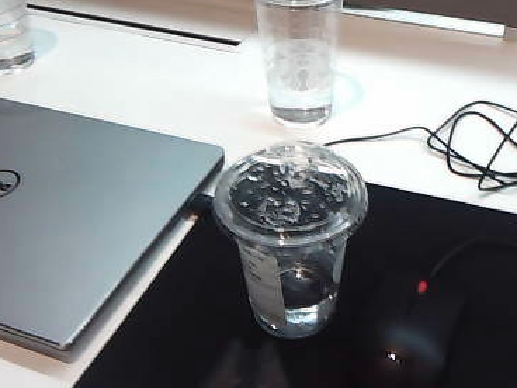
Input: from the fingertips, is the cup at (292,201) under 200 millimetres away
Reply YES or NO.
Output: NO.
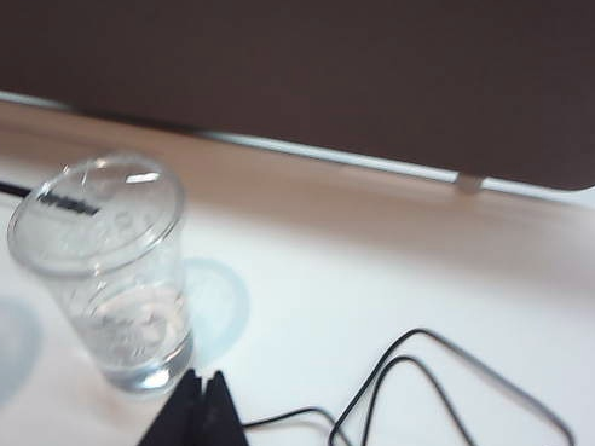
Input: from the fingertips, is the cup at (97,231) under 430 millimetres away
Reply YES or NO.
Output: YES.
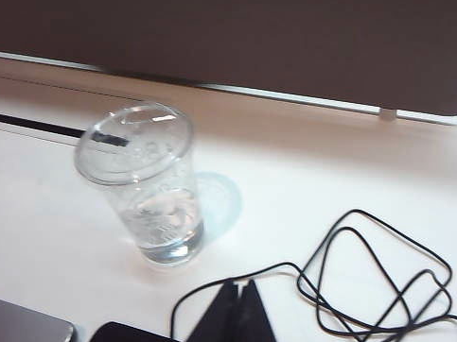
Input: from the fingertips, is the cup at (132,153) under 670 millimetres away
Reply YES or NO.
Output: YES.
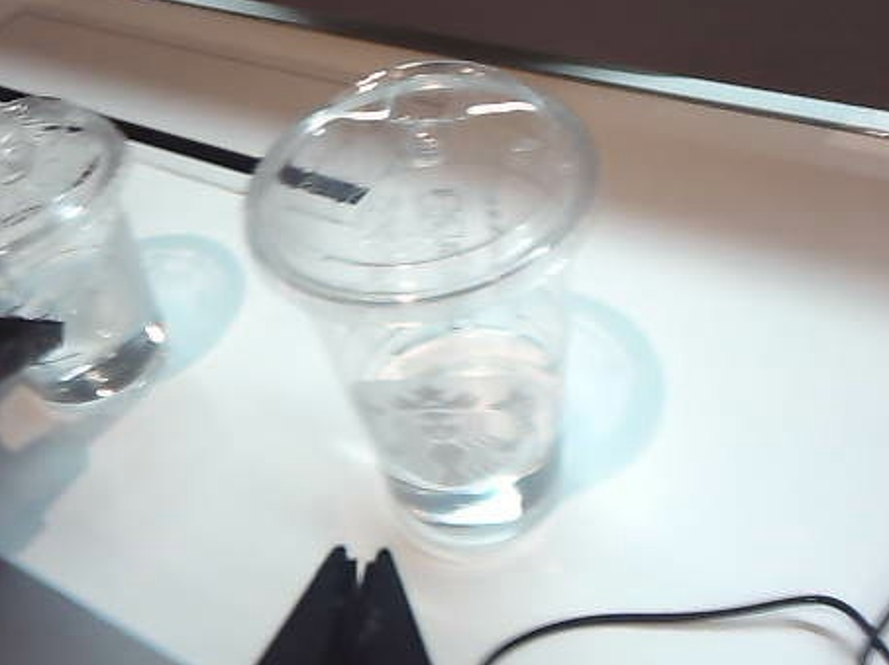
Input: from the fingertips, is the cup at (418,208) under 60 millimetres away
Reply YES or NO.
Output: NO.
